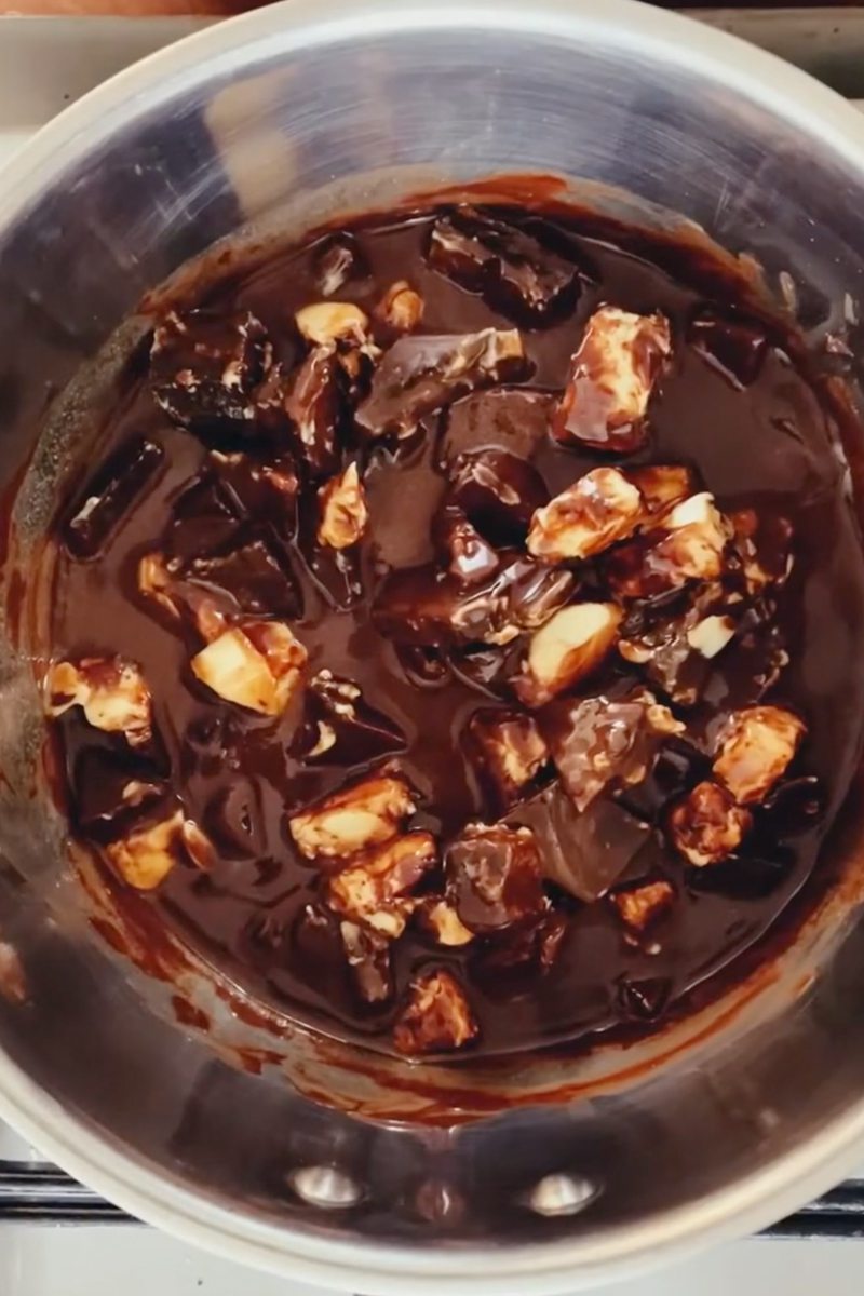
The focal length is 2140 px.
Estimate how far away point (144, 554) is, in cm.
39.5
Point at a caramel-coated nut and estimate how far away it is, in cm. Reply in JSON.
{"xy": [352, 818], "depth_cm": 38.0}
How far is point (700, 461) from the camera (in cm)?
38.9
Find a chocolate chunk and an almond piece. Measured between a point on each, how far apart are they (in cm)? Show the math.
Chocolate chunk: pixel (468, 607), depth ≈ 37.4 cm
Almond piece: pixel (612, 380), depth ≈ 37.6 cm
Difference across the image ≈ 4.7 cm
Depth difference = 37.6 - 37.4 = 0.2 cm
Total distance = sqrt(difference across the image^2 + depth difference^2) = sqrt(4.7^2 + 0.2^2) = 4.7 cm
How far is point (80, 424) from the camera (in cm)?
39.5
